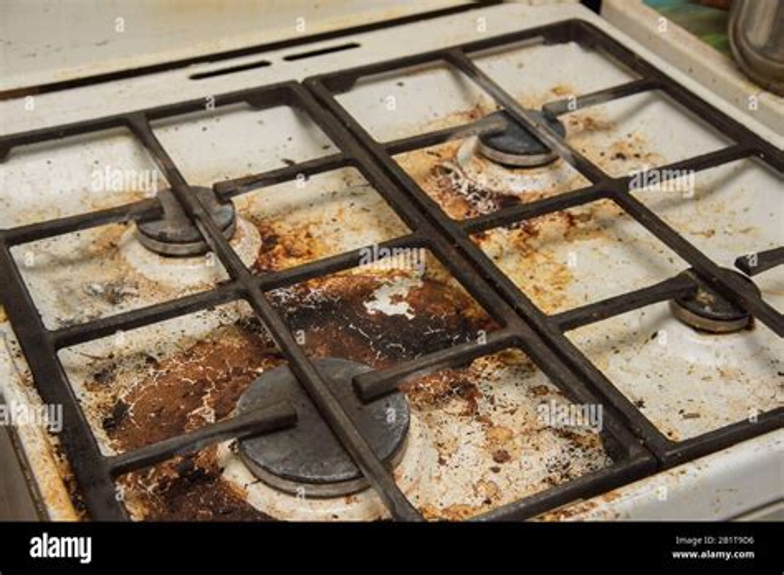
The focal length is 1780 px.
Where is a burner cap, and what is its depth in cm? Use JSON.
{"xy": [313, 435], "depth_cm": 100.5}
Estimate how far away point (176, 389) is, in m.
1.074
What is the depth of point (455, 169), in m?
1.283
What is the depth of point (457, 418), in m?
1.070
